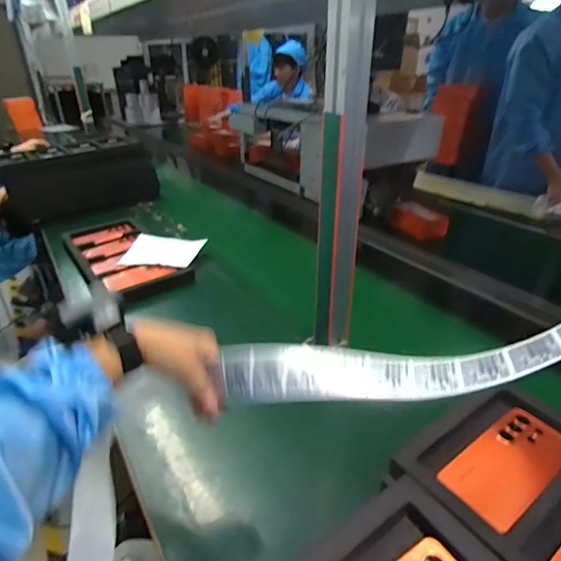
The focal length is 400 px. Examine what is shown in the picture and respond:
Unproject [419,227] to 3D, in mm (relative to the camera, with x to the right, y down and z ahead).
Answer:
(418, -159, 1207)

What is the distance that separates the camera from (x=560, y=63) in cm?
143.0

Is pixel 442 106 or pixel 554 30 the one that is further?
pixel 442 106

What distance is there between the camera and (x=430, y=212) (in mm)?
1285

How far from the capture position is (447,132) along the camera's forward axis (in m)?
1.774

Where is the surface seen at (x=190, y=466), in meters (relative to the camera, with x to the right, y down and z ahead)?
(-0.124, 0.258, 0.555)

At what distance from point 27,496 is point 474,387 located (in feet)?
1.163

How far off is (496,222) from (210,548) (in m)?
1.243

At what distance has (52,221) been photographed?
149.3 cm

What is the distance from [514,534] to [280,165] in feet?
5.495

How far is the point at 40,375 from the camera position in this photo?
0.329 meters

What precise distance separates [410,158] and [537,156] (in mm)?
497

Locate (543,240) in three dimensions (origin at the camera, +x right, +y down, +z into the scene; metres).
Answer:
(0.818, -0.126, 1.247)

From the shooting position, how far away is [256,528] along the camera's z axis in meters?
0.510

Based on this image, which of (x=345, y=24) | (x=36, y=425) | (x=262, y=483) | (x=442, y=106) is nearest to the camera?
(x=36, y=425)

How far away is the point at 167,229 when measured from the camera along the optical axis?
134.2 cm

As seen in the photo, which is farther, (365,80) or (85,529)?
(365,80)

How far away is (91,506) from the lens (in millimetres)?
420

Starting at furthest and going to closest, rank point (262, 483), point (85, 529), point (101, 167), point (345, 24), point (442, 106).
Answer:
point (442, 106) > point (101, 167) > point (262, 483) > point (345, 24) > point (85, 529)

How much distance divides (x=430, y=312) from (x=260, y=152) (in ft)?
3.602

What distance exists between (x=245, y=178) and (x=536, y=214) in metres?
1.352

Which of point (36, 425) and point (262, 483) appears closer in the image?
point (36, 425)

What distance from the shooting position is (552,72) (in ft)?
4.743
